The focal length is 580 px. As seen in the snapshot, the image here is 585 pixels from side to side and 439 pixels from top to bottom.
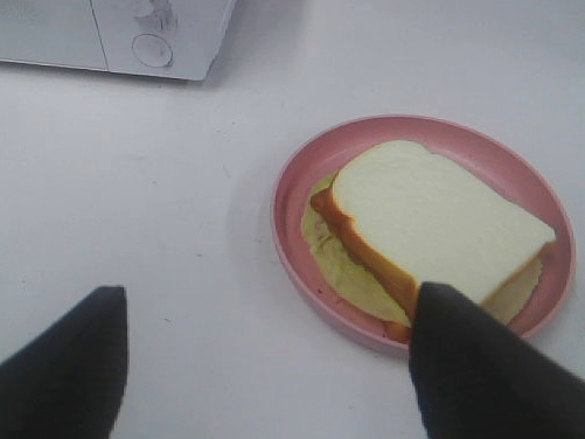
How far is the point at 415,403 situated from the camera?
37.1 cm

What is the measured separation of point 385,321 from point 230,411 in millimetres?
111

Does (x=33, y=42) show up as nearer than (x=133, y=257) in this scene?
No

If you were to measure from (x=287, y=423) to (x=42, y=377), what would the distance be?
0.297 m

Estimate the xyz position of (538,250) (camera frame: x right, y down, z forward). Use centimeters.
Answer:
(15.7, 1.9, 38.5)

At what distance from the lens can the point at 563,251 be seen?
1.345ft

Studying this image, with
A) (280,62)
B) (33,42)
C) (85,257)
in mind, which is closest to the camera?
(85,257)

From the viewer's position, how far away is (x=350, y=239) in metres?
0.391

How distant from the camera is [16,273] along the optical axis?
416 millimetres

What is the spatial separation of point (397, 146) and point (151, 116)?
227mm

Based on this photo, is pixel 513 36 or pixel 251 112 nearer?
pixel 251 112

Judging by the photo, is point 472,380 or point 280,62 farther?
point 280,62

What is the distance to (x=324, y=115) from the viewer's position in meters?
0.529

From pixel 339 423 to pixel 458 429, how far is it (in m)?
0.272

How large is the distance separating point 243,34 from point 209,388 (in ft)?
1.238

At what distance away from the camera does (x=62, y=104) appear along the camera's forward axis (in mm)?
528

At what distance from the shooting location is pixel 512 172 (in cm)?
46.0

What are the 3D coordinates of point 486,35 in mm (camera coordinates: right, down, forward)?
(204, -194, 613)

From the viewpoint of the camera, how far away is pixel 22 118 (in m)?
0.516

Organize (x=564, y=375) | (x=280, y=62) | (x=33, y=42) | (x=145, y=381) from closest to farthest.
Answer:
(x=564, y=375) < (x=145, y=381) < (x=33, y=42) < (x=280, y=62)

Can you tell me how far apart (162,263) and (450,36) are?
390 mm

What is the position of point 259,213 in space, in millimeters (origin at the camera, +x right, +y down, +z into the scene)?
(-26, -5, 457)

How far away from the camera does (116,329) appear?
0.110 metres
